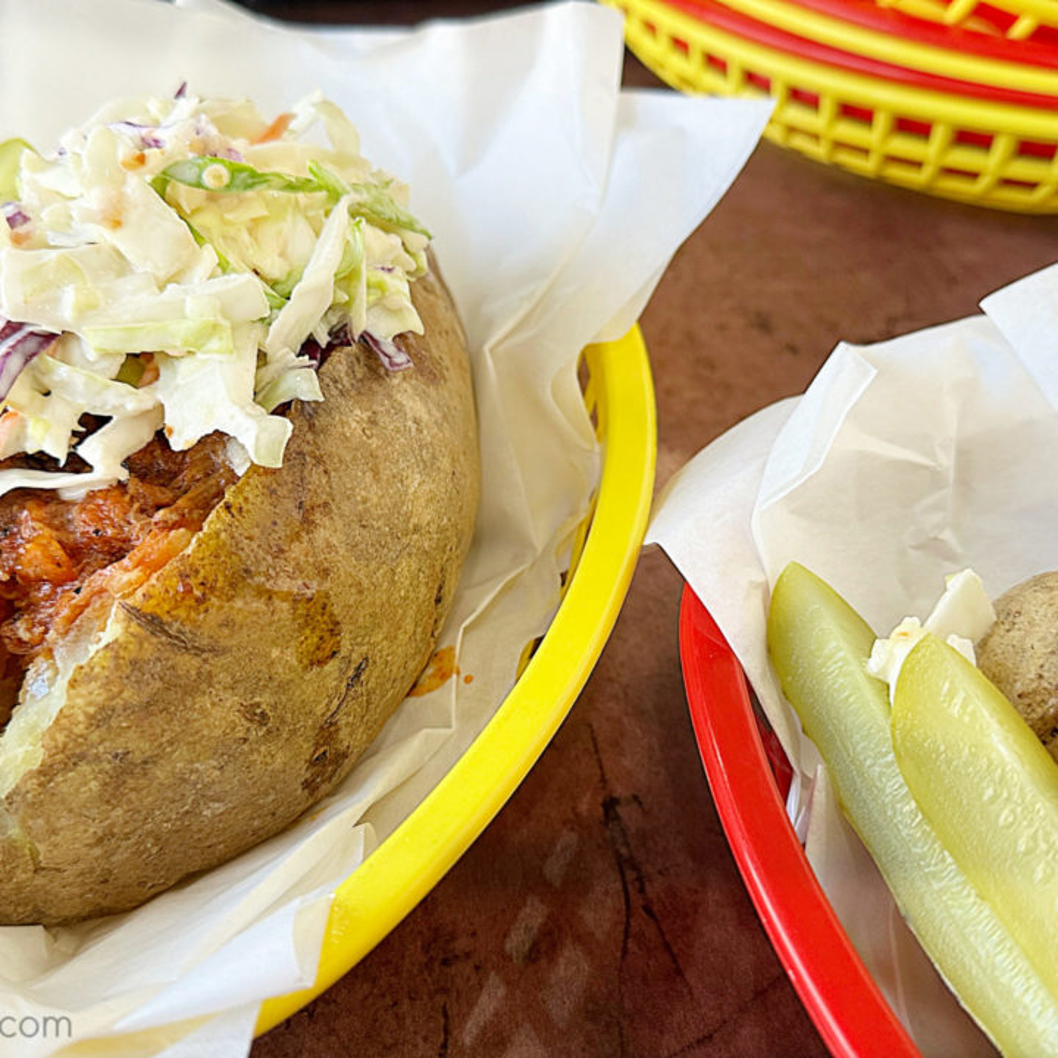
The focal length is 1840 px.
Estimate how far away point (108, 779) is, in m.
0.309
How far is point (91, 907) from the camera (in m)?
0.328
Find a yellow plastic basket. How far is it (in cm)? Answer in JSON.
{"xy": [534, 686], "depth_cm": 33.4}
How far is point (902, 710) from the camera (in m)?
0.316
